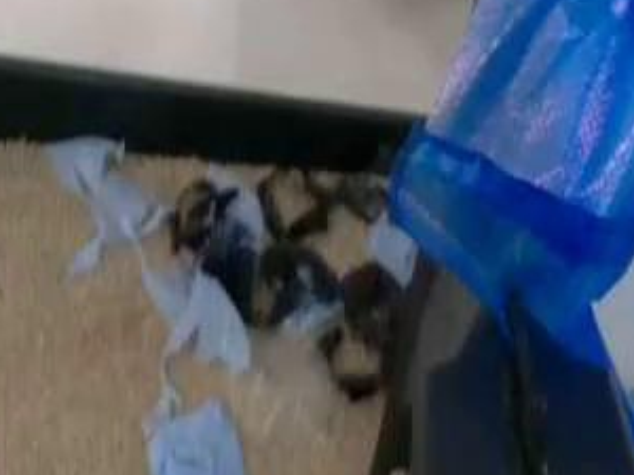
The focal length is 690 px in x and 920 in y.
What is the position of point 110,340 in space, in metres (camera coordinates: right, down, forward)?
(-0.127, 0.051, 0.461)

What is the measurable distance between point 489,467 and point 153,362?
38.5 centimetres

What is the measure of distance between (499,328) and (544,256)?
13mm

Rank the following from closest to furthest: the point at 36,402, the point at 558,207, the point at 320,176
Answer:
the point at 558,207 → the point at 36,402 → the point at 320,176

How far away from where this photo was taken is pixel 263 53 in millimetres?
545

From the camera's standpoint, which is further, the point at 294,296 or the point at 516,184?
the point at 294,296

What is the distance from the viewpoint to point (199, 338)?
18.21 inches

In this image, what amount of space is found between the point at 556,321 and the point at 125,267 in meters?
0.416

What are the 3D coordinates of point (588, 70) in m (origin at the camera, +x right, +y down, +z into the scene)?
(0.045, -0.021, 0.111)

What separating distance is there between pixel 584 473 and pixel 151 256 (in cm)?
44.0

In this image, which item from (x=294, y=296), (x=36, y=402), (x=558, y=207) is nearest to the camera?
(x=558, y=207)

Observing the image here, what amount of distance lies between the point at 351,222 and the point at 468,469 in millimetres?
478

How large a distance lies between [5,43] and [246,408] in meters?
0.249

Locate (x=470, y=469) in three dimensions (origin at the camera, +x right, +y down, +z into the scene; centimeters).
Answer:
(2.2, 2.5, 9.4)

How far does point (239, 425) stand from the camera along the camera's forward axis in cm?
43.9

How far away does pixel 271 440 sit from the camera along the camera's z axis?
1.432ft

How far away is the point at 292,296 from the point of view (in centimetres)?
50.2

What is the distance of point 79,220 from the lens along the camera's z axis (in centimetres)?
51.4

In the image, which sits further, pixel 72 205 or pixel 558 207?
pixel 72 205

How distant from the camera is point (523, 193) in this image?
0.114m

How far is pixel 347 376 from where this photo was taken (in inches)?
18.64

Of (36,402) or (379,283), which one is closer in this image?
(36,402)

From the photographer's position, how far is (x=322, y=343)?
0.485 m
